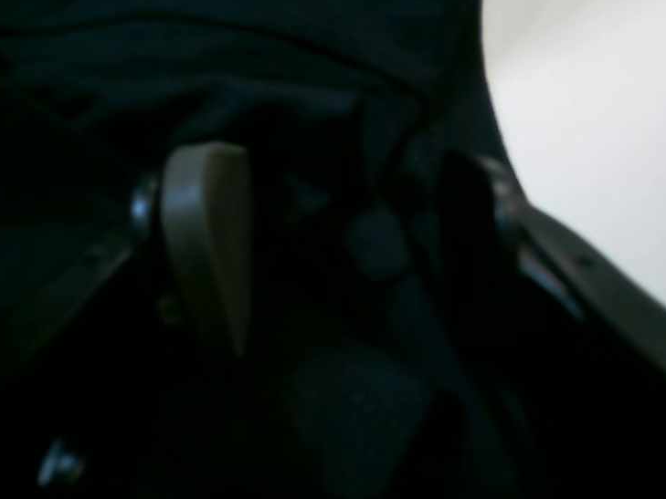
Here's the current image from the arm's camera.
Can you see whether the spot at [437, 51] or the spot at [172, 189] is farther from the camera?
the spot at [437, 51]
What's the range from the camera to the spot at [437, 19]?
approx. 0.127 m
From this vantage point, how far off is the spot at [584, 302]?
approx. 0.069 m
